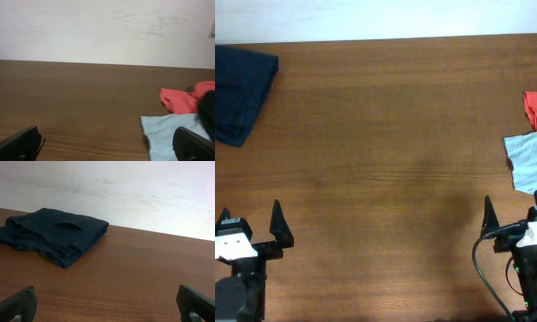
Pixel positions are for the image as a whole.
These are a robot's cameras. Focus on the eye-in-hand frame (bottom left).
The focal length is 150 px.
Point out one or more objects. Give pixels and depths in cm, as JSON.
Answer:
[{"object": "white wall", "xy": [143, 192], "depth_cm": 55.4}, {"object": "navy shirt", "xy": [51, 235], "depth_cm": 41.2}]

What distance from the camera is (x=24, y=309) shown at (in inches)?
3.23

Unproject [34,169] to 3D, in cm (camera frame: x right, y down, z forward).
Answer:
(-27.6, -27.3, 54.5)

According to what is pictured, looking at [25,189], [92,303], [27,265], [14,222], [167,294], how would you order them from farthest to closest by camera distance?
[25,189], [14,222], [27,265], [167,294], [92,303]

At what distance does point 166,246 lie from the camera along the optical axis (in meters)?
0.525

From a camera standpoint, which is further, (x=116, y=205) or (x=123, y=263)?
(x=116, y=205)

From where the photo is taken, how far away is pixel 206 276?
0.404 metres

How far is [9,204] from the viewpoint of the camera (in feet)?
2.042

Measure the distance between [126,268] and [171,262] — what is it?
0.512 feet

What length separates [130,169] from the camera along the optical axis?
521 mm

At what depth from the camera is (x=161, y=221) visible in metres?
0.604

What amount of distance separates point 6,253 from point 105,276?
264 millimetres

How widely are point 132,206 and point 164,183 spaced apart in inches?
5.59

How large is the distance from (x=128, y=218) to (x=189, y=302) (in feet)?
1.794

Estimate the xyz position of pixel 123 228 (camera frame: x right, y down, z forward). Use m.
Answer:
(0.067, -0.056, 0.614)

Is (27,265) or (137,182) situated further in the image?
(137,182)

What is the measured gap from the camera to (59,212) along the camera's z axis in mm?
571

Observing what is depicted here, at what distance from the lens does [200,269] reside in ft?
1.421
